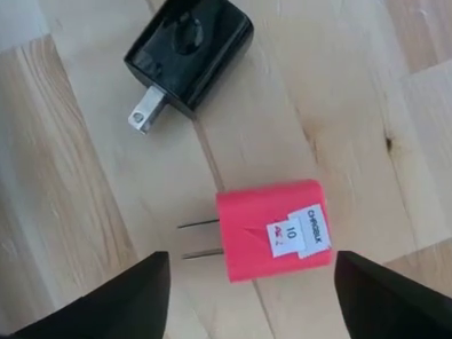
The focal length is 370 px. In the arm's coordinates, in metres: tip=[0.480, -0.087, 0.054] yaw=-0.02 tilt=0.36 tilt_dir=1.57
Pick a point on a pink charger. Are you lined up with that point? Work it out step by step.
Pink charger: pixel (277, 242)
Where the gripper would land: (251, 258)
Offset right in the image ≈ 0.009 m
Offset up in the image ≈ 0.005 m
Image right, in the arm's axes = (cos(yaw), sin(yaw)) = (cos(-0.02), sin(-0.02)) = (1.000, -0.020)
Image up, in the arm's axes = (-sin(yaw), cos(yaw)) = (0.020, 1.000)
Move = offset right × image right + offset up × image up = 0.009 × (1.000, -0.020) + 0.005 × (0.020, 1.000) = (0.009, 0.005) m
Goal = tip + move = (0.480, -0.087) + (0.009, 0.005) = (0.489, -0.082) m
Distance to move = √(0.009² + 0.005²) = 0.010 m
Lined up (within 0.02 m)? 0.010 < 0.02, so yes
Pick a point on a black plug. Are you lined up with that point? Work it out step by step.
Black plug: pixel (195, 36)
Where the gripper would land: (251, 258)
Offset right in the image ≈ -0.020 m
Offset up in the image ≈ 0.077 m
Image right, in the arm's axes = (cos(yaw), sin(yaw)) = (cos(-0.02), sin(-0.02)) = (1.000, -0.020)
Image up, in the arm's axes = (-sin(yaw), cos(yaw)) = (0.020, 1.000)
Move = offset right × image right + offset up × image up = -0.020 × (1.000, -0.020) + 0.077 × (0.020, 1.000) = (-0.018, 0.077) m
Goal = tip + move = (0.480, -0.087) + (-0.018, 0.077) = (0.462, -0.010) m
Distance to move = √((-0.018)² + 0.077²) = 0.079 m
Lined up (within 0.02 m)? 0.079 ≥ 0.02, so no
